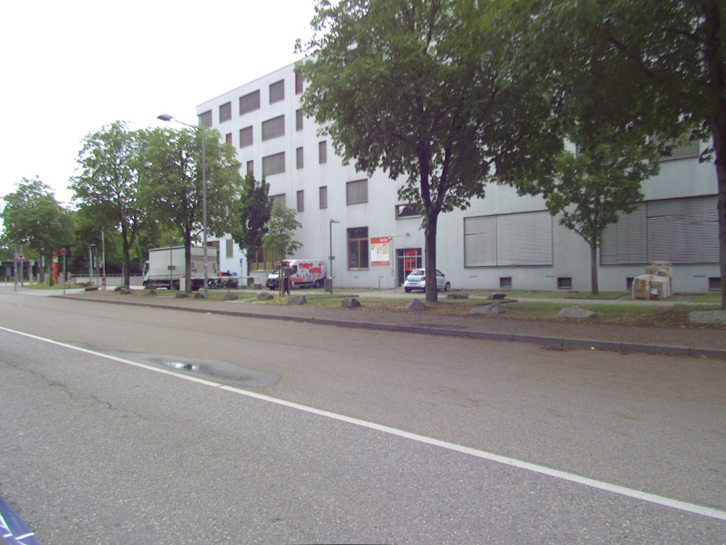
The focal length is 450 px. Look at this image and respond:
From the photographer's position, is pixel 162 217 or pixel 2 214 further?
pixel 2 214

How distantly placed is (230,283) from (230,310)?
22.7 meters

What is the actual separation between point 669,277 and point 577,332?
1670 cm

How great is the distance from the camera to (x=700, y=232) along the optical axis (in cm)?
2380

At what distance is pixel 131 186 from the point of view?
28.8 metres

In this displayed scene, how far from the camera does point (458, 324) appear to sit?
38.5 ft

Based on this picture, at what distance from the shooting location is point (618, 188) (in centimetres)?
2131

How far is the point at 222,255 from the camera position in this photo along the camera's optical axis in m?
49.1

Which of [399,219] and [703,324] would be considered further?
[399,219]

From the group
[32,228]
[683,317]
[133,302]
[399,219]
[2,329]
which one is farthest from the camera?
[32,228]

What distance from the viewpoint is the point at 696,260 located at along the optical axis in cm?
2389

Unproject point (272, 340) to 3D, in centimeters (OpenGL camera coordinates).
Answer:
(-205, -150, -1015)

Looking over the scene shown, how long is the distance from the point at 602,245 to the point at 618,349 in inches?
661

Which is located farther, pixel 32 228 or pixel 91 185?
pixel 32 228

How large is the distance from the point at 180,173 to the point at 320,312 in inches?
544

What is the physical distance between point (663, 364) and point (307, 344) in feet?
20.5

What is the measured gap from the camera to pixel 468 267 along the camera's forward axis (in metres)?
31.6

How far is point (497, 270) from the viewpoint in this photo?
30234 mm

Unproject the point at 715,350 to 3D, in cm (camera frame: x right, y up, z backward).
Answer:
(574, -123, -760)

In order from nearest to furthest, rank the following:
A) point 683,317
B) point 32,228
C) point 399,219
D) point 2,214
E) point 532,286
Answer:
point 683,317 → point 532,286 → point 399,219 → point 32,228 → point 2,214

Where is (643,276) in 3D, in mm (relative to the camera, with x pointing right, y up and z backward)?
(12831, -192, -21257)

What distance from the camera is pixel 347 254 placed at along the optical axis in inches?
1507

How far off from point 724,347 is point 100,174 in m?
31.0
